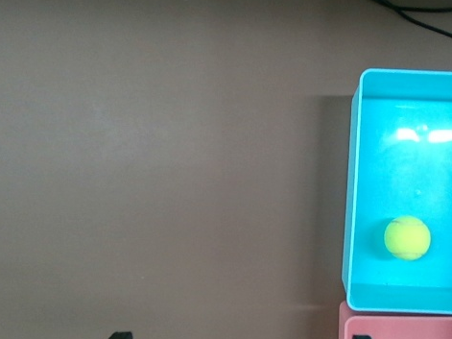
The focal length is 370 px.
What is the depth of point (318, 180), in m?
0.59
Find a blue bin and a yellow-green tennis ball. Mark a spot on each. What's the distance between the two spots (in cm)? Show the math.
Blue bin: pixel (445, 148), depth ≈ 58.1 cm
Yellow-green tennis ball: pixel (407, 234), depth ≈ 53.1 cm
Gap in the image plane ≈ 15.4 cm
Depth gap = 58.1 − 53.1 = 5.0 cm
Straight-line distance = √(gap in the image plane² + depth gap²) = √(15.4² + 5.0²) = 16.2 cm
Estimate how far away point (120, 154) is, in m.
0.59
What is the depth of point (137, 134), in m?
0.59
